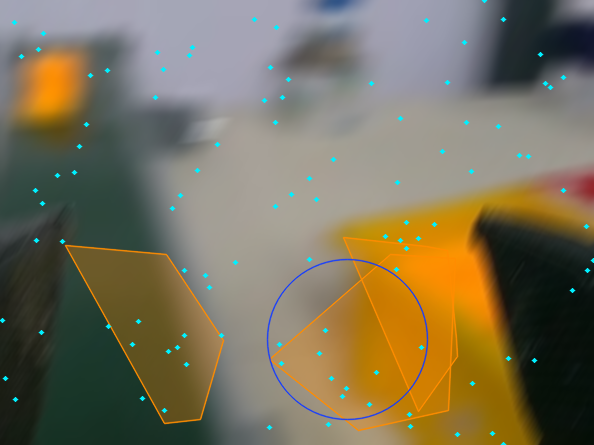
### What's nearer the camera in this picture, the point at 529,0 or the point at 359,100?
the point at 359,100

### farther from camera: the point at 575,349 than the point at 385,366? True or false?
false

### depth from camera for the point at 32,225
89 millimeters

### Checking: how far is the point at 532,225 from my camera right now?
99 millimeters

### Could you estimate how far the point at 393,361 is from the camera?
272 millimeters

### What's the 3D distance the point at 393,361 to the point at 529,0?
736 millimeters

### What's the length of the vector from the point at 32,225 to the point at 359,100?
545 millimeters

